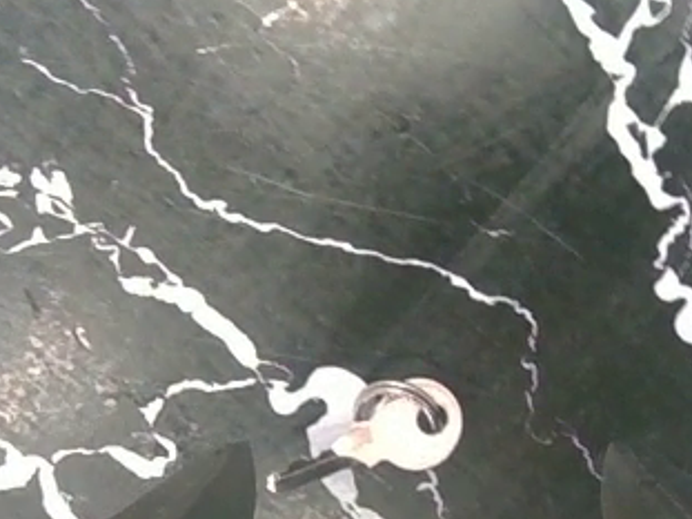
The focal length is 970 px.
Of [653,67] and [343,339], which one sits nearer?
[653,67]

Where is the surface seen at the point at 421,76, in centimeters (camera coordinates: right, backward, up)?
(1.1, -14.4, 2.6)

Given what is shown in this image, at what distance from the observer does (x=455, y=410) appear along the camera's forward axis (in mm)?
159

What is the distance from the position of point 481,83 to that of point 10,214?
80 mm

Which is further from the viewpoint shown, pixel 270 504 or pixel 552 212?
pixel 270 504

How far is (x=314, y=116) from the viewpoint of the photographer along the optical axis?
0.149 metres

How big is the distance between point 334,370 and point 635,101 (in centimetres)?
6.4

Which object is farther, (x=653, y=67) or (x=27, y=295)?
(x=27, y=295)

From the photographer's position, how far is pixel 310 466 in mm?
168

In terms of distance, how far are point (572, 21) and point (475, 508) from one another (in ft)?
0.268

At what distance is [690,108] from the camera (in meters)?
0.137

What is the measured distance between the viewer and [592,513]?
15.9cm

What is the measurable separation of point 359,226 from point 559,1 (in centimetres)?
4.5

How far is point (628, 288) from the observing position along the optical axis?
14.6 centimetres

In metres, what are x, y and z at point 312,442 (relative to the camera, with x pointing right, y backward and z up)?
(-0.006, -0.166, -0.032)

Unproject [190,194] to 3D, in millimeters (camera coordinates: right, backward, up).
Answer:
(-24, -157, 10)

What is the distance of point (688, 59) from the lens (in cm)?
13.5

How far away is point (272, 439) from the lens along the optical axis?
0.168m

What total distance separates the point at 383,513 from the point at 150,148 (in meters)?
0.073

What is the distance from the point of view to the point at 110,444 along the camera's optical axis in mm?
175

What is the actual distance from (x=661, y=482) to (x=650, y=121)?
53 mm
